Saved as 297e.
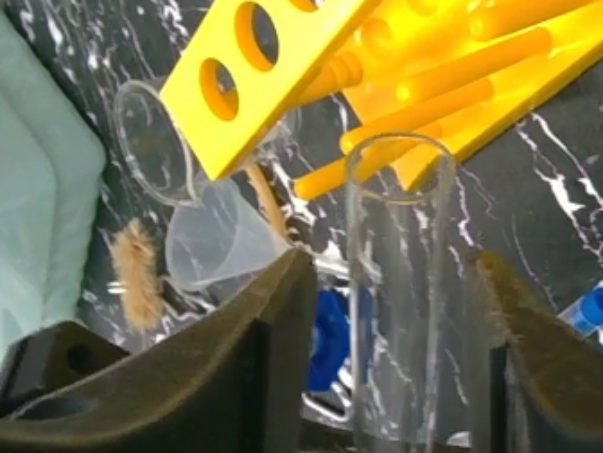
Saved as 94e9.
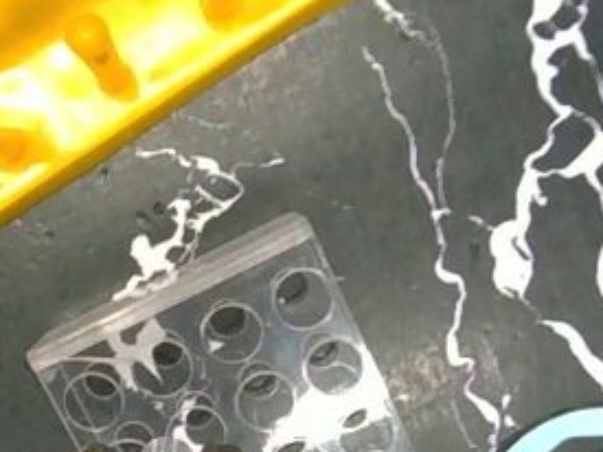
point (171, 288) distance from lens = 25.9 cm
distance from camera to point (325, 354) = 26.6 cm
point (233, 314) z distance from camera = 26.2 cm
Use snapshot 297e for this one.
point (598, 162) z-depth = 26.3 cm
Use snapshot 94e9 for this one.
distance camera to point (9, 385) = 25.6 cm
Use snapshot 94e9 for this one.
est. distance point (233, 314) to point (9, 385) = 6.5 cm
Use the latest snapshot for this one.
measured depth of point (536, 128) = 27.0 cm
